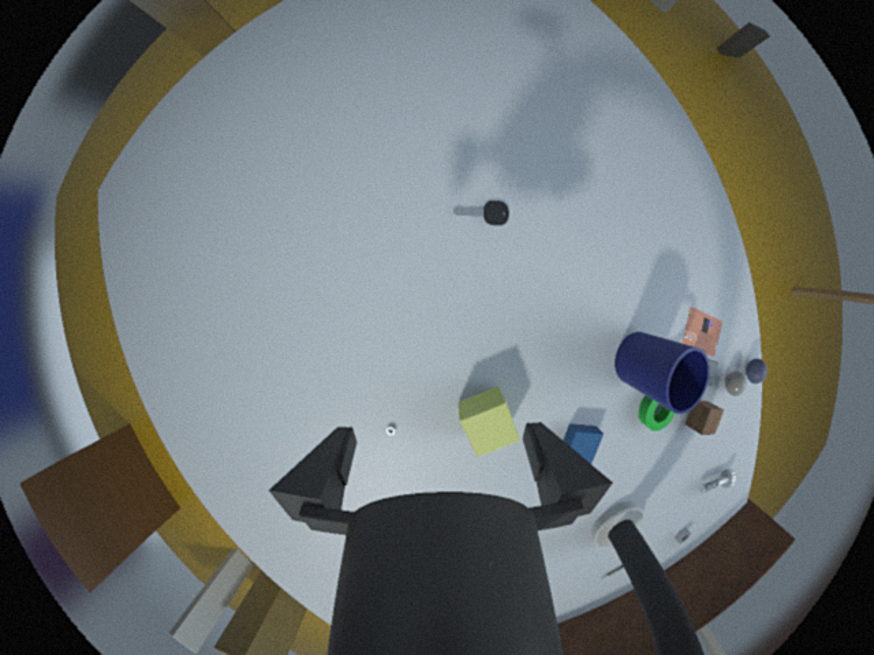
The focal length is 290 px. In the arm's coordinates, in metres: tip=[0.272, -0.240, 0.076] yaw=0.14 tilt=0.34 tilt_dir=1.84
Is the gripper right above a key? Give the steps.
Key: pixel (488, 212)
Going straight down, the gripper lands at: (444, 357)
Gap right in the picture ≈ 0.046 m
Gap up in the picture ≈ 0.150 m
Picture right, in the arm's axes = (cos(yaw), sin(yaw)) = (cos(0.14), sin(0.14)) = (0.990, 0.140)
Picture up, in the arm's axes = (-sin(yaw), cos(yaw)) = (-0.140, 0.990)
Move = gap right * picture right + gap up * picture up = 0.046 * (0.990, 0.140) + 0.150 * (-0.140, 0.990) = (0.025, 0.155) m
Goal = tip + move = (0.272, -0.240) + (0.025, 0.155) = (0.297, -0.085) m
Length of the move = sqrt(0.025^2 + 0.155^2) = 0.157 m
Lined up (within 0.02 m)? 0.157 >= 0.02, so no
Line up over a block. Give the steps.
Block: pixel (488, 422)
Going straight down, the gripper lands at: (444, 357)
Gap right in the picture ≈ 0.041 m
Gap up in the picture ≈ -0.052 m
Picture right, in the arm's axes = (cos(yaw), sin(yaw)) = (cos(0.14), sin(0.14)) = (0.990, 0.140)
Picture up, in the arm's axes = (-sin(yaw), cos(yaw)) = (-0.140, 0.990)
Move = gap right * picture right + gap up * picture up = 0.041 * (0.990, 0.140) + (-0.052) * (-0.140, 0.990) = (0.048, -0.046) m
Goal = tip + move = (0.272, -0.240) + (0.048, -0.046) = (0.320, -0.286) m
Length of the move = sqrt(0.048^2 + (-0.046)^2) = 0.066 m
Lined up before the move (within 0.02 m)? 0.066 >= 0.02, so no
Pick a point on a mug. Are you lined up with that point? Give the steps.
Mug: pixel (656, 367)
Going straight down, the gripper lands at: (444, 357)
Gap right in the picture ≈ 0.200 m
Gap up in the picture ≈ 0.002 m
Picture right, in the arm's axes = (cos(yaw), sin(yaw)) = (cos(0.14), sin(0.14)) = (0.990, 0.140)
Picture up, in the arm's axes = (-sin(yaw), cos(yaw)) = (-0.140, 0.990)
Move = gap right * picture right + gap up * picture up = 0.200 * (0.990, 0.140) + 0.002 * (-0.140, 0.990) = (0.198, 0.030) m
Goal = tip + move = (0.272, -0.240) + (0.198, 0.030) = (0.470, -0.210) m
Length of the move = sqrt(0.198^2 + 0.030^2) = 0.200 m
Lined up (within 0.02 m)? 0.200 >= 0.02, so no
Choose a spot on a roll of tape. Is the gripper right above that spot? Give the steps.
Roll of tape: pixel (647, 415)
Going straight down, the gripper lands at: (444, 357)
Gap right in the picture ≈ 0.251 m
Gap up in the picture ≈ -0.079 m
Picture right, in the arm's axes = (cos(yaw), sin(yaw)) = (cos(0.14), sin(0.14)) = (0.990, 0.140)
Picture up, in the arm's axes = (-sin(yaw), cos(yaw)) = (-0.140, 0.990)
Move = gap right * picture right + gap up * picture up = 0.251 * (0.990, 0.140) + (-0.079) * (-0.140, 0.990) = (0.260, -0.043) m
Goal = tip + move = (0.272, -0.240) + (0.260, -0.043) = (0.532, -0.283) m
Length of the move = sqrt(0.260^2 + (-0.043)^2) = 0.264 m
Lined up (within 0.02 m)? 0.264 >= 0.02, so no
